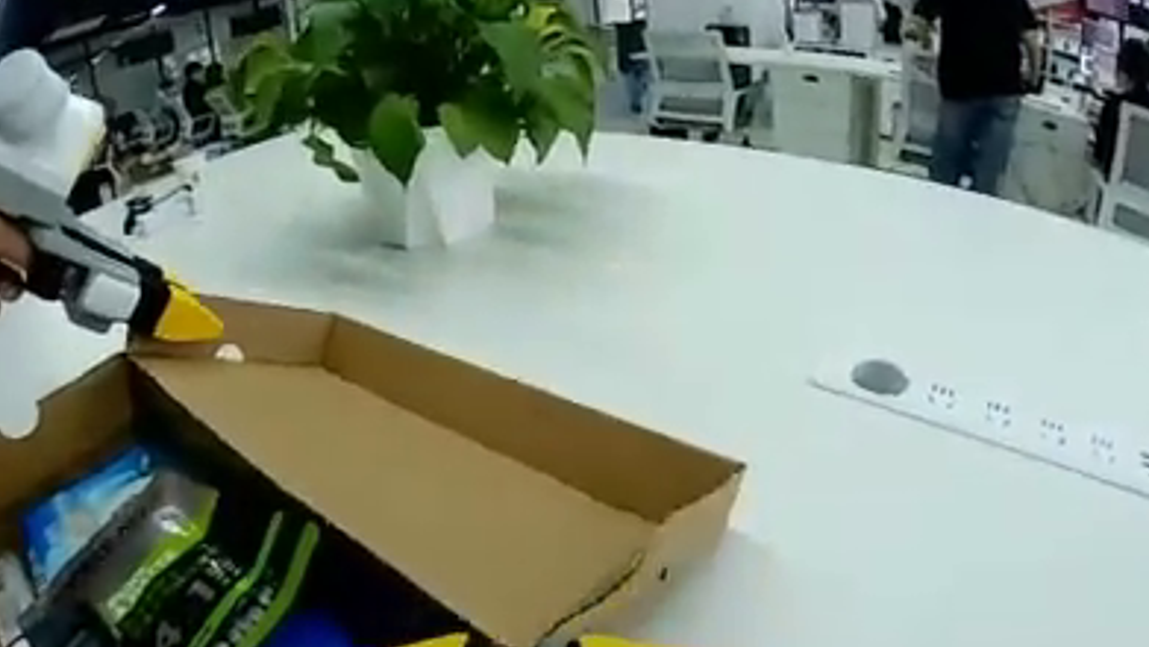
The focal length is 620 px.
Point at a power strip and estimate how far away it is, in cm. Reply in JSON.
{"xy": [885, 392], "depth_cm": 34.3}
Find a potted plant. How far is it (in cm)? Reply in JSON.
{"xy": [430, 69], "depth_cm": 50.5}
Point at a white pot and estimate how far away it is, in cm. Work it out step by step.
Position in the image: (448, 204)
Endpoints: (370, 208), (494, 171)
Size in pixels = sqrt((494 - 370)^2 + (208 - 171)^2) = 129 px
Physical size ≈ 13.7 cm
Distance from the camera = focal length * physical size / size in pixels = 620 * 13.7 / 129 = 65.8 cm
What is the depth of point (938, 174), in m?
2.098
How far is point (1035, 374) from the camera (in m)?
0.333
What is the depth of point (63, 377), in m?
0.488
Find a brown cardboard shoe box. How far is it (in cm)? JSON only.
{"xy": [539, 513], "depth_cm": 24.9}
